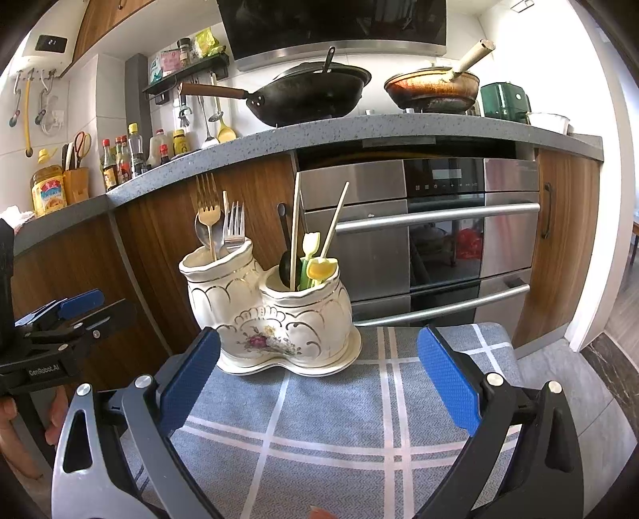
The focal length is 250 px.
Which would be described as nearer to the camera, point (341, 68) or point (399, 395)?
point (399, 395)

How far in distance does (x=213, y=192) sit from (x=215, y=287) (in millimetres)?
297

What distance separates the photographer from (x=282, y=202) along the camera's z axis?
0.451m

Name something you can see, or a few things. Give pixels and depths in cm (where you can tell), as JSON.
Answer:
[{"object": "two-pot ceramic utensil holder", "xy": [268, 319], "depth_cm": 23.0}, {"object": "grey plaid cloth", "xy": [340, 419], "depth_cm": 20.4}, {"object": "chopsticks", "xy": [296, 224]}]

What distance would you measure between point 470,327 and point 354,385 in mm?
174

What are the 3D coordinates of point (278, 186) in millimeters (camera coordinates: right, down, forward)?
(-71, -140, 440)

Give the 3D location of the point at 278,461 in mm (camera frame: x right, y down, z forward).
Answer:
(-34, 180, 166)

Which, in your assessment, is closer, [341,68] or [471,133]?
[471,133]

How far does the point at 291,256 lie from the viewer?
0.867ft

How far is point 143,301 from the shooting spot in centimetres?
54.3

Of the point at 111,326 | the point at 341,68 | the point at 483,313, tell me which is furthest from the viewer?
the point at 483,313

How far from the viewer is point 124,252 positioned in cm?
49.2

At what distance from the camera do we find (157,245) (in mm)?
486

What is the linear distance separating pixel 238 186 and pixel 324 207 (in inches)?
6.69

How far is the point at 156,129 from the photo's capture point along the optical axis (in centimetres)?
85.6

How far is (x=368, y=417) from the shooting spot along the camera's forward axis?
0.656 ft

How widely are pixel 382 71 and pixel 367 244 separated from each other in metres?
0.845

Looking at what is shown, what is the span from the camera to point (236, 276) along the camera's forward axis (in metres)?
0.227
